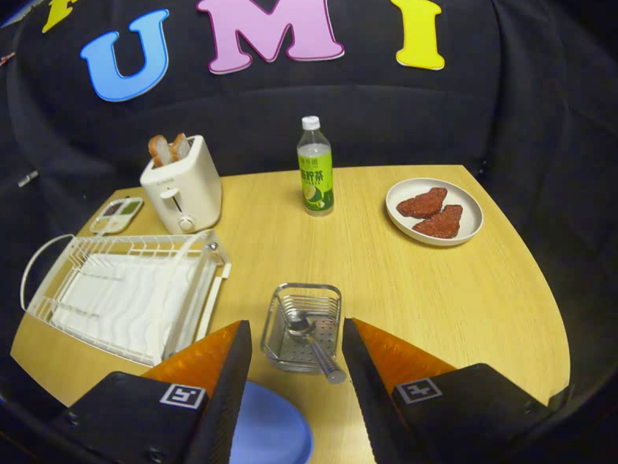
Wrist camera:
<question>How far back from the lens is the spot at pixel (x=263, y=373)? [m]</question>
<answer>0.270</answer>
<question>Which is the more distant of the spot at pixel (x=312, y=320) and the spot at pixel (x=355, y=176)?</question>
<answer>spot at pixel (x=355, y=176)</answer>
<question>Between the spot at pixel (x=199, y=332) and the spot at pixel (x=177, y=294), what's closest to the camera?</question>
<answer>spot at pixel (x=199, y=332)</answer>
<question>Of the spot at pixel (x=444, y=115) and the spot at pixel (x=383, y=292), which has the smaller depth?</question>
<answer>spot at pixel (x=383, y=292)</answer>
